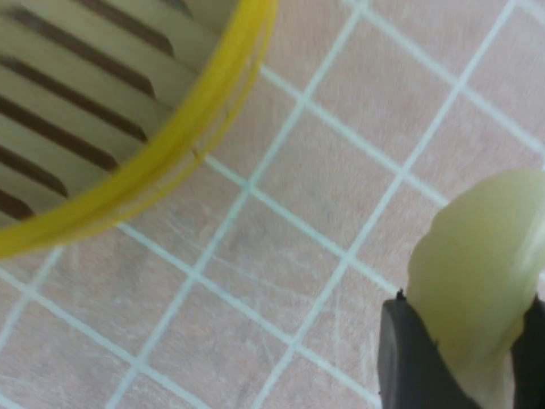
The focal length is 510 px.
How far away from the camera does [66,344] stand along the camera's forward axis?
0.200m

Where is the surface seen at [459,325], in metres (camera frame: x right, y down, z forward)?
(0.042, 0.027, 0.116)

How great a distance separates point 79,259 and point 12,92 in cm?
6.7

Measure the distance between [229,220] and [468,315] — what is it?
0.110m

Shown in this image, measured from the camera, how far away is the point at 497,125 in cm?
21.2

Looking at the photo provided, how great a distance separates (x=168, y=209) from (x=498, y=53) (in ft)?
0.481

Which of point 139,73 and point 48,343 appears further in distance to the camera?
point 48,343

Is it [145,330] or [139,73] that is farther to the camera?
[145,330]

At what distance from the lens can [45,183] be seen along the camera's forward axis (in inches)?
6.66

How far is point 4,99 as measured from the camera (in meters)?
0.169

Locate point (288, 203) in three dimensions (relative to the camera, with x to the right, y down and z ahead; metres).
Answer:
(0.006, 0.000, 0.207)

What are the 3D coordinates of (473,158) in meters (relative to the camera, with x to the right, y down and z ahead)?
(0.081, -0.019, 0.211)

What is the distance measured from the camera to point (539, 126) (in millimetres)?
213

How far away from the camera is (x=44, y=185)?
0.555ft

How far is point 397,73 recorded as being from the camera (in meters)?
0.211

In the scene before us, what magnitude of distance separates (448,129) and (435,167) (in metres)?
0.016

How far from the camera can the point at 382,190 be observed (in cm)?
20.9

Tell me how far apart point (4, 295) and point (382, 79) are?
17.2cm

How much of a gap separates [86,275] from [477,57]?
179mm

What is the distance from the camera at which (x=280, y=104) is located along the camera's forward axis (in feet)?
0.680

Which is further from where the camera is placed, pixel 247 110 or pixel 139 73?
pixel 247 110
